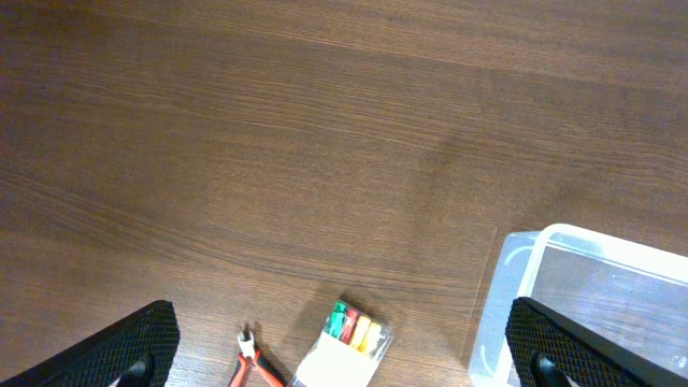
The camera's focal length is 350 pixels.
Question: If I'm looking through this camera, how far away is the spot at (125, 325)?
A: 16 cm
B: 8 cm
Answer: B: 8 cm

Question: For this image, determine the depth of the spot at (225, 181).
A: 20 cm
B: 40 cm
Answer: B: 40 cm

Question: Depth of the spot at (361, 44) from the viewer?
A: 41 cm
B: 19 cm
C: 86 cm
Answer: A: 41 cm

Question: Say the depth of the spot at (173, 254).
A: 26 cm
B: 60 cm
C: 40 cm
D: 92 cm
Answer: C: 40 cm

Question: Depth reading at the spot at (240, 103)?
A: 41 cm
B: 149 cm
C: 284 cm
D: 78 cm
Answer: A: 41 cm

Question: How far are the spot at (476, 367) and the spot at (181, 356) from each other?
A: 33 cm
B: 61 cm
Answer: A: 33 cm

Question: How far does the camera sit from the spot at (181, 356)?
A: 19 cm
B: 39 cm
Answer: B: 39 cm

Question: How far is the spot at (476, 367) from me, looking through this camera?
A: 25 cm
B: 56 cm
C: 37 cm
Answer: C: 37 cm

